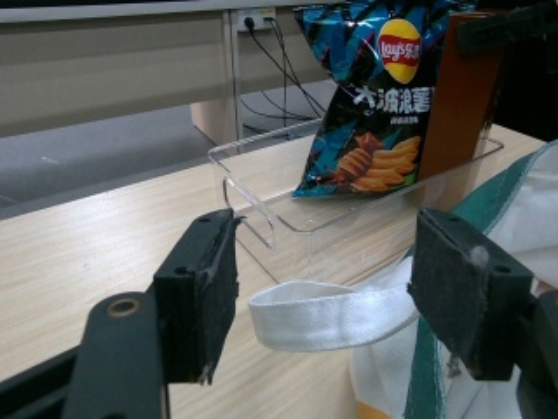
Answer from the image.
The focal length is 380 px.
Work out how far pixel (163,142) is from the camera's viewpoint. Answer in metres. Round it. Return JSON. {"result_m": 1.99}
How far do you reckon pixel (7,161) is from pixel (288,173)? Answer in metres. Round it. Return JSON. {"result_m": 1.89}
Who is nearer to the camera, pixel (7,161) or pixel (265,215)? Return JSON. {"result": "pixel (265,215)"}
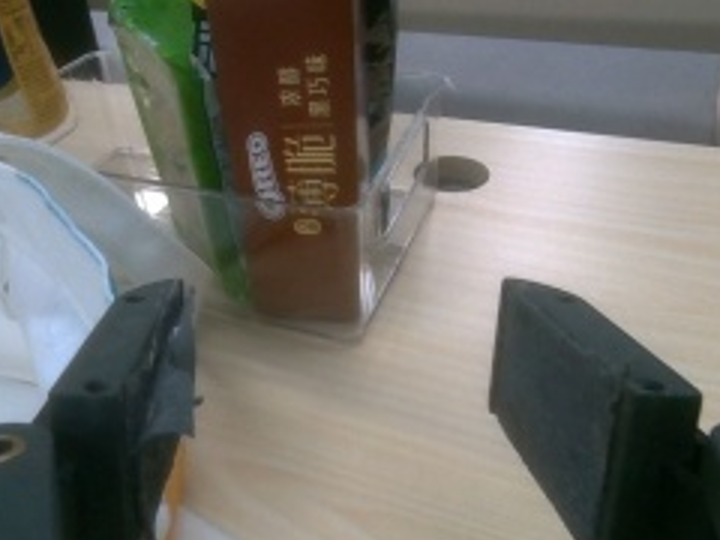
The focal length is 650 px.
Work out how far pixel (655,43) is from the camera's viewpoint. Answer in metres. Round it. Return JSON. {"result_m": 1.43}
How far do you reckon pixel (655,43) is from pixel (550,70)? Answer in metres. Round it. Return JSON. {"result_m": 0.75}
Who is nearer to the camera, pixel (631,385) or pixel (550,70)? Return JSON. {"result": "pixel (631,385)"}
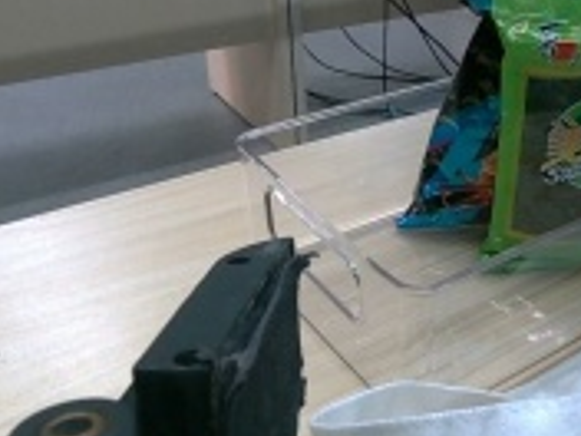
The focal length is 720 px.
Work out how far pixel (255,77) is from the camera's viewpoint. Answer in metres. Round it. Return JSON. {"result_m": 1.90}
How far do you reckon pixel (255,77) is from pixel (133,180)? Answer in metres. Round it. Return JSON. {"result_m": 0.40}
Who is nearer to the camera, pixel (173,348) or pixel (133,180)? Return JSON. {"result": "pixel (173,348)"}
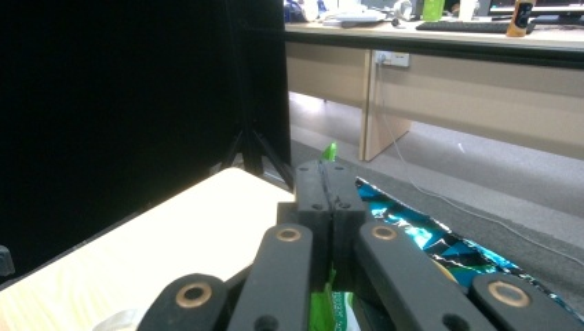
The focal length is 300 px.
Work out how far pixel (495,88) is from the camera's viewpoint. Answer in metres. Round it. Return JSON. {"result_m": 1.15}
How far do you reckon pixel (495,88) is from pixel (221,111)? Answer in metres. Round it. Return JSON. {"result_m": 1.17}
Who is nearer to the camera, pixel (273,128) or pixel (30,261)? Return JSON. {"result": "pixel (30,261)"}
